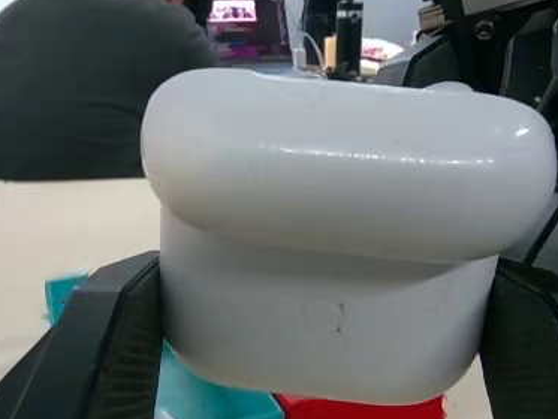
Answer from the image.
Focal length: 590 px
is the spot at (427, 30) more distant from the lens than the spot at (265, 286)
Answer yes or no. -> Yes.
From where this photo was taken, how far away is the spot at (229, 370), in centimeters? -> 9.0 cm.
Compute the norm of the vector from the spot at (135, 325) to the spot at (229, 370). Measure in centimeters. -> 1.8 cm.
For this image, determine the depth of the spot at (542, 99). Measure in centimeters. -> 12.6 cm.
Give me the range from the camera to the spot at (519, 205). Measure in centimeters. -> 7.5 cm.
